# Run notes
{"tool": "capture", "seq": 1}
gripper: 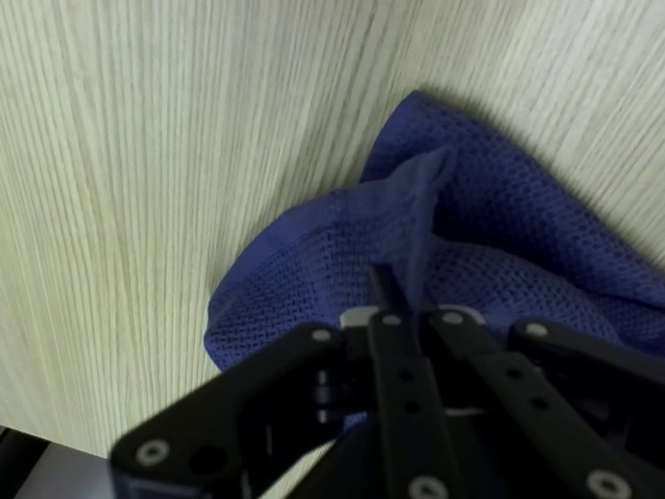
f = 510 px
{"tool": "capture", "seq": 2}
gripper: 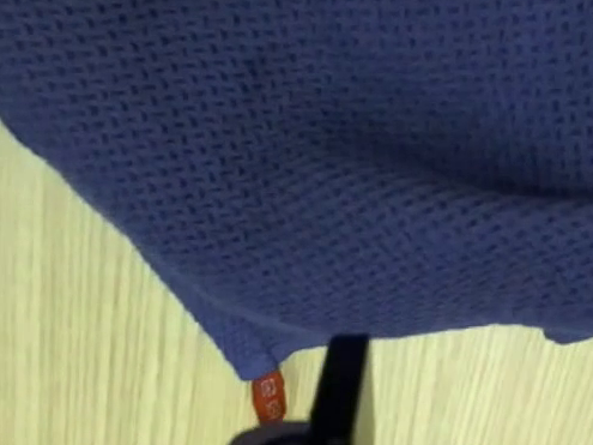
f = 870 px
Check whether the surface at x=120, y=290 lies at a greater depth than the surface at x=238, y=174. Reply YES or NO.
YES
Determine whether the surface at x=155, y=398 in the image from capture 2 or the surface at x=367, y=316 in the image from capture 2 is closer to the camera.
The surface at x=367, y=316 in the image from capture 2
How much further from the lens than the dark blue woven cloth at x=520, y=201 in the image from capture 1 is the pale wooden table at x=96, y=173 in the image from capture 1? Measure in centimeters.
5.7 cm
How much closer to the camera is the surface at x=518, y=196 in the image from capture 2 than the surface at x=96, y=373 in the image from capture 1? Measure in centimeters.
23.1 cm
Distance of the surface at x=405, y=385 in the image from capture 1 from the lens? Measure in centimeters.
9.4 cm
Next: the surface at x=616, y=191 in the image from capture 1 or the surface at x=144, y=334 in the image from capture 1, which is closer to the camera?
The surface at x=616, y=191 in the image from capture 1
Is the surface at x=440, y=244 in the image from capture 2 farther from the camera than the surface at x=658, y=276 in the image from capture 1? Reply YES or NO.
NO
